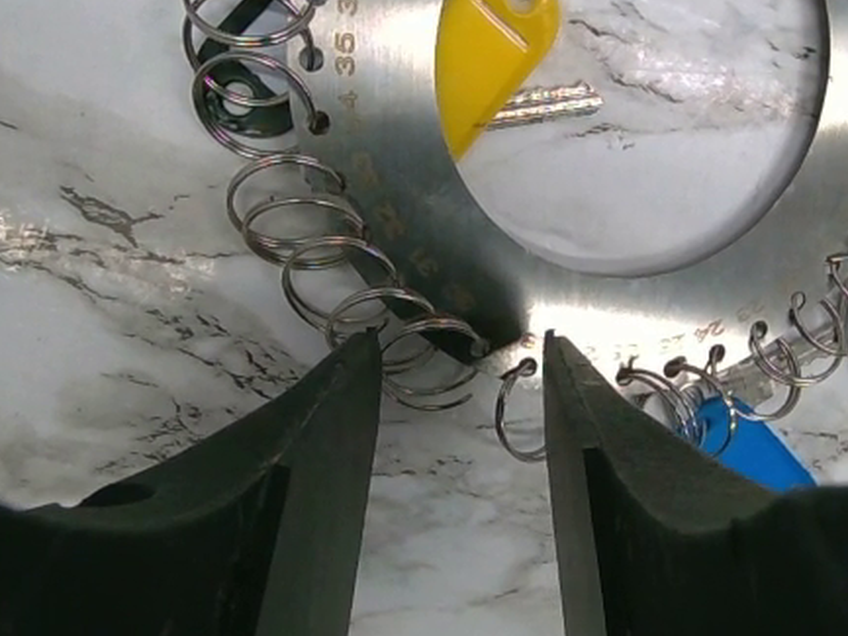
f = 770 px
<question>Tell me which way, left or right, the TCP should go for the blue-capped key at (754, 453).</question>
<answer>Right</answer>
<question>What is the lateral distance, with direction, from the gripper tips to the yellow key at (502, 14)?</question>
<answer>0.8 cm to the right</answer>
<question>What's the remaining forward stroke to the yellow key at (502, 14)?</question>
<answer>4.9 cm</answer>
<question>camera to the blue-capped key at (754, 453) distance pls</question>
<answer>18.2 cm</answer>
